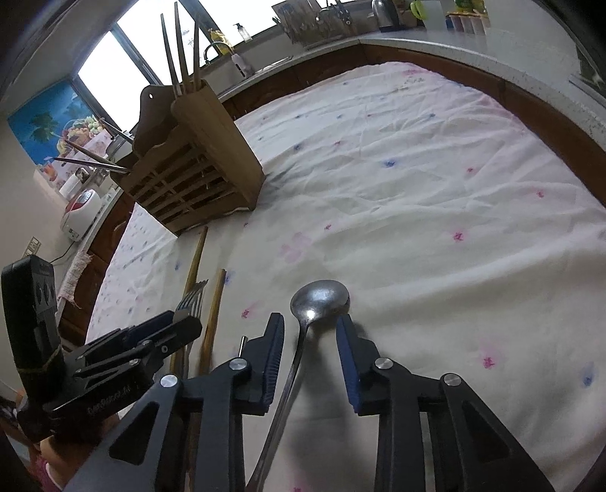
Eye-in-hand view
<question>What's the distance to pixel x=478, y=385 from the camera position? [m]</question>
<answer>That's 0.077 m.</answer>
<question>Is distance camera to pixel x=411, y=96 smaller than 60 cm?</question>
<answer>Yes</answer>
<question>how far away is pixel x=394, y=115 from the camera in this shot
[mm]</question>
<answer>It's 227 mm away.</answer>
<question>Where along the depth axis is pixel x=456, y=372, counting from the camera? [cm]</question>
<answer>Estimated at 8.7 cm.</answer>
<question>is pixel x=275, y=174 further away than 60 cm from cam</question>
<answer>No</answer>
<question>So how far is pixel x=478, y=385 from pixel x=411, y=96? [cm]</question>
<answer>I get 33.7 cm.</answer>
